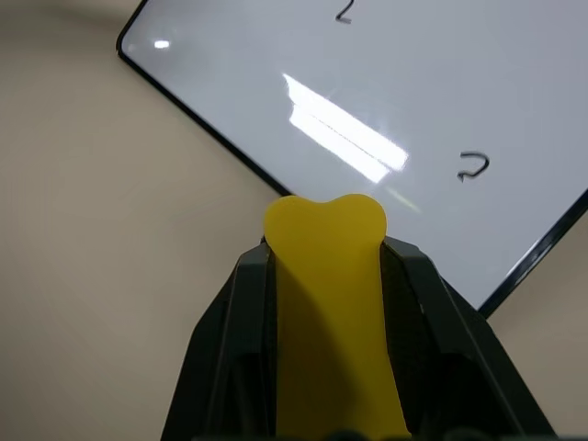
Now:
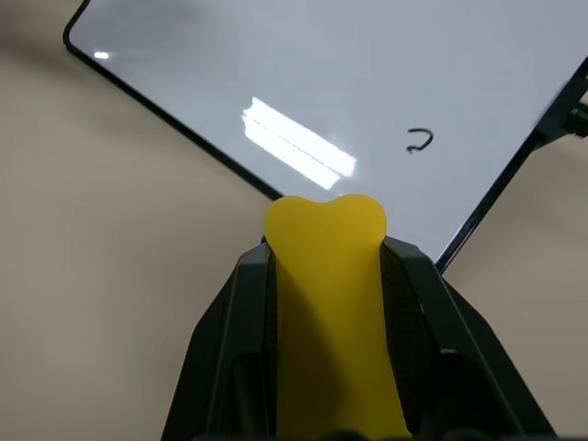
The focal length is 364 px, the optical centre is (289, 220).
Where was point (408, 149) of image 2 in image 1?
moved
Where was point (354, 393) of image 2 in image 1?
moved
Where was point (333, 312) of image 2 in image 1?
moved
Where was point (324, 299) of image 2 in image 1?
moved
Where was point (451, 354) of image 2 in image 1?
on the gripper
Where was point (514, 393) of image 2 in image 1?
on the gripper
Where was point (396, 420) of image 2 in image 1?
on the gripper
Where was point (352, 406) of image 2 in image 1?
moved
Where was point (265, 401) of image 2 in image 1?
on the gripper
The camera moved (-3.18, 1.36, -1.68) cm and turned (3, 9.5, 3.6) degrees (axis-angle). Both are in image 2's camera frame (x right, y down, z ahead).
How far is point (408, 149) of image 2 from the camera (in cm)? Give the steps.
In image 1: it moved, so can't triangulate
Depth by eye ~ 15.8 cm
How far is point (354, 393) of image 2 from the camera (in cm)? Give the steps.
In image 1: it moved, so can't triangulate
Depth by eye ~ 8.2 cm
